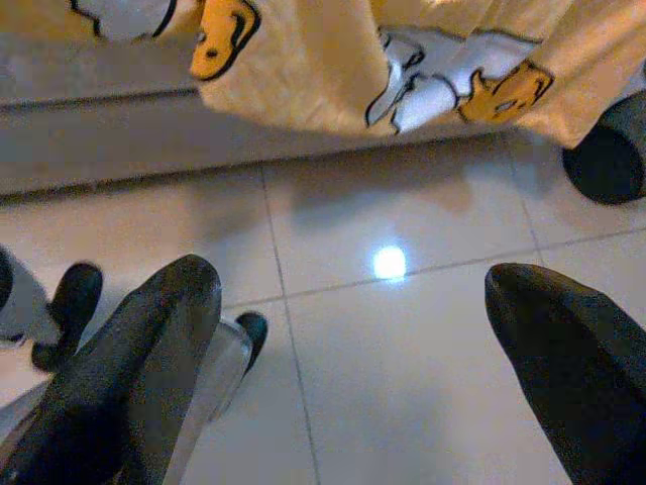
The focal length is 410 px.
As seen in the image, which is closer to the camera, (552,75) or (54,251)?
(552,75)

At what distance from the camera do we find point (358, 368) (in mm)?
713

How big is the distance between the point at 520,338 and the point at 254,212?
2.233 feet

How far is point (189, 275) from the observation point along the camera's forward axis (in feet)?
0.287

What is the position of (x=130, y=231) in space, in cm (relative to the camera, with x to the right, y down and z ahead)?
(-32.8, -1.6, 70.3)

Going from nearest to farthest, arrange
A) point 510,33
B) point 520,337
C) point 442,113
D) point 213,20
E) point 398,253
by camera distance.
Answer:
point 520,337, point 213,20, point 510,33, point 442,113, point 398,253

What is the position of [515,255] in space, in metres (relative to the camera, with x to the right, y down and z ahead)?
(0.388, 0.028, 0.823)

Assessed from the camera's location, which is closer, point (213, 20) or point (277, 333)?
point (213, 20)

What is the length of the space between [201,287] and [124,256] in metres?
0.680

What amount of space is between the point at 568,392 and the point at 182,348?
7.1 centimetres

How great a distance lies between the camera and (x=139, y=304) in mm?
73

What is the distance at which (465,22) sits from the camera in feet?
1.525

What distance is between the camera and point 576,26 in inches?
19.90

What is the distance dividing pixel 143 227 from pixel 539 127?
26.78 inches

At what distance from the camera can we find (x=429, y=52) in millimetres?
506

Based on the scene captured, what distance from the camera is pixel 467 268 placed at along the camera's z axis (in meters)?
0.793

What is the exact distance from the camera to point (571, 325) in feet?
0.232

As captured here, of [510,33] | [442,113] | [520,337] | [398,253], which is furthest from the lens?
[398,253]

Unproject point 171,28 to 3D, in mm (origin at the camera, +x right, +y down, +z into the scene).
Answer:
(-138, -194, 374)

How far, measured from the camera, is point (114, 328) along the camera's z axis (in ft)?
0.222

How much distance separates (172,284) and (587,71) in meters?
0.653

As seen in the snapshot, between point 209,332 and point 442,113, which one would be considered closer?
point 209,332

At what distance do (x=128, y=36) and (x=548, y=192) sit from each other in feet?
2.712
